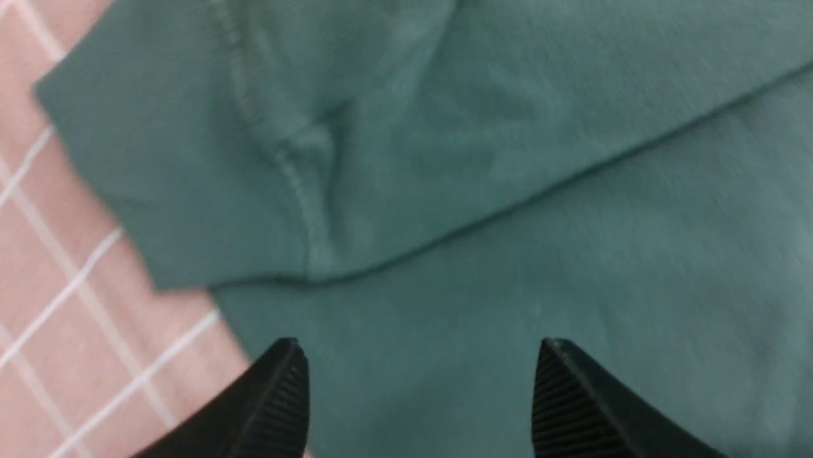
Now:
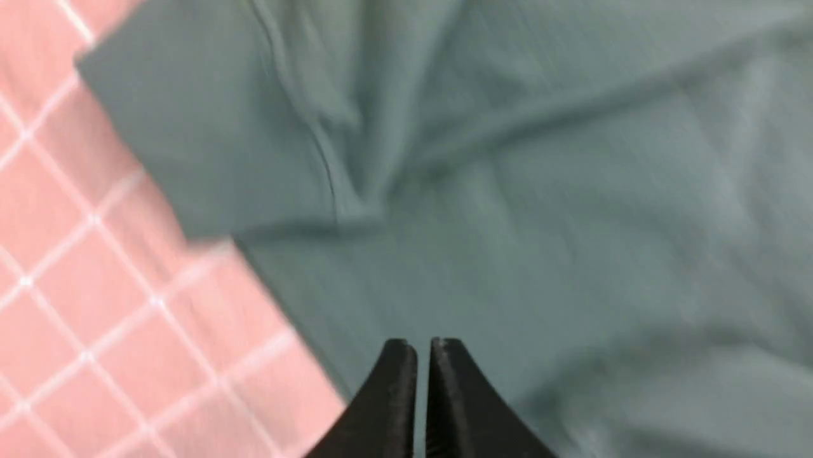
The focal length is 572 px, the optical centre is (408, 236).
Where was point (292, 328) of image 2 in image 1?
hidden
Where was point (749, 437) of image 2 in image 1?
out of view
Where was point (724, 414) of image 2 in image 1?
out of view
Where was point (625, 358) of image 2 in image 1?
hidden
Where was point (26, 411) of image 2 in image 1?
out of view
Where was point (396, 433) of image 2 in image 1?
on the gripper
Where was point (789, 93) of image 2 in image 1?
out of view
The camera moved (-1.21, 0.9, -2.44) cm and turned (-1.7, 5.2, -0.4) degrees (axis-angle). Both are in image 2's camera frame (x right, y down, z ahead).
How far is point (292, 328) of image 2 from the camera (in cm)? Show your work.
Same point in image 1: hidden, so can't triangulate
Depth by eye ≈ 20.1 cm
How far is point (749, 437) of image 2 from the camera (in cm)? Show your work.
Same point in image 1: out of view, so can't triangulate
Depth by eye ≈ 17.0 cm
